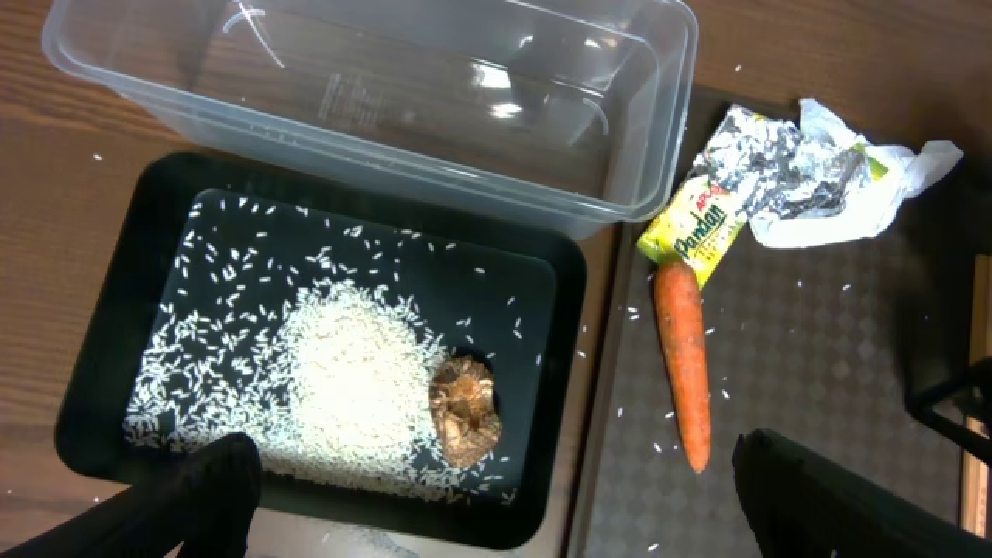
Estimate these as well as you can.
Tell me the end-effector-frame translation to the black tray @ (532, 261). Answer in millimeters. 22 millimeters to the right, 67 millimeters down and 242 millimeters forward
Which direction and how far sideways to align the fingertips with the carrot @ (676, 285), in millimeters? 113 millimeters to the right
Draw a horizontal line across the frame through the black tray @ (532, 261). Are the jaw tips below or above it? Below
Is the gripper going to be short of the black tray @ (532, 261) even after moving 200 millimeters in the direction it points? Yes
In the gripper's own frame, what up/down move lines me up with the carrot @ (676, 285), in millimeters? 73 millimeters down
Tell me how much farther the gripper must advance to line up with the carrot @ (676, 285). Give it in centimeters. 21.6 centimeters
